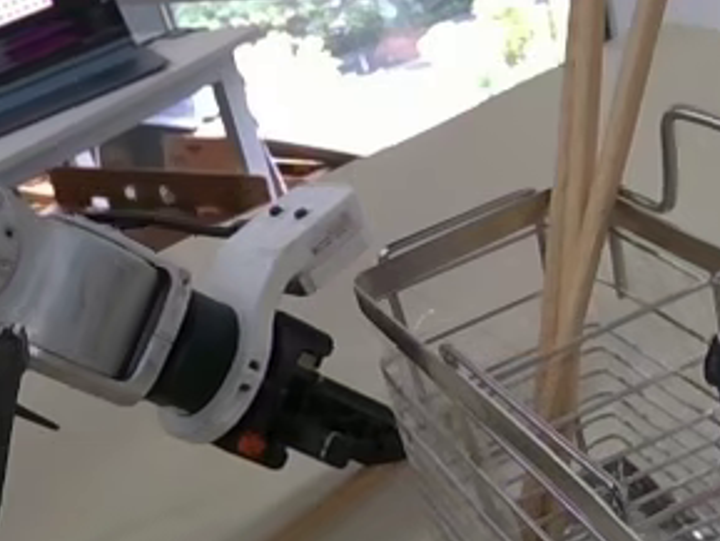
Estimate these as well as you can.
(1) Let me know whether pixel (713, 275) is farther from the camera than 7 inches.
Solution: Yes
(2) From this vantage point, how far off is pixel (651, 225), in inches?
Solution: 12.5 inches
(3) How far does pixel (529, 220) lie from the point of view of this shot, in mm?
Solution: 329 millimeters
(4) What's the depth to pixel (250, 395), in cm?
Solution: 38.0 centimeters
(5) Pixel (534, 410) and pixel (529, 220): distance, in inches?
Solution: 2.4 inches
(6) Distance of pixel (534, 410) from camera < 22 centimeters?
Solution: No
